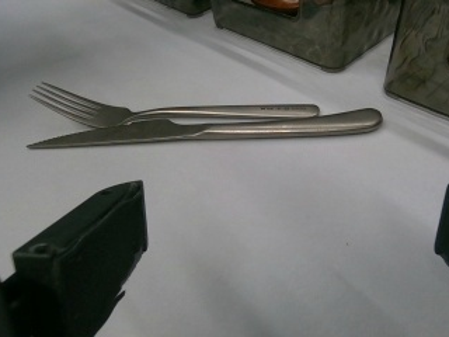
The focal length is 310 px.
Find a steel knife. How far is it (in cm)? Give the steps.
Position in the image: (208, 129)
Edge pixels: (52, 138), (382, 120)
Apparent size = sqrt((382 - 52)**2 + (138 - 120)**2) = 330 px
Real size ~ 21.6 cm
Distance from the camera = focal length * real size / apparent size = 310 * 21.6 / 330 = 20.3 cm
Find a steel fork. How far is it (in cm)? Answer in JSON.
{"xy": [230, 111], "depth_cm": 20.2}
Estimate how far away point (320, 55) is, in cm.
22.2
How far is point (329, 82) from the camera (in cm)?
21.8
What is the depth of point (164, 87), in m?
0.237
